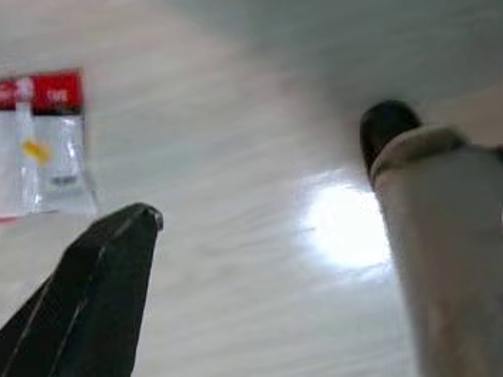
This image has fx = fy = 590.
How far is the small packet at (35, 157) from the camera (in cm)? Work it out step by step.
True size ≈ 15.5 cm
Edge pixels: (29, 74), (40, 213)
Size in pixels = √((40 − 29)² + (213 − 74)²) = 139 px
Depth = focal length × true size ÷ size in pixels = 590 × 15.5 ÷ 139 = 65.8 cm
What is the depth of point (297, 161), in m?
0.644
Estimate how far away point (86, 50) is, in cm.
63.6
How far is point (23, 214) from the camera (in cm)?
66.5
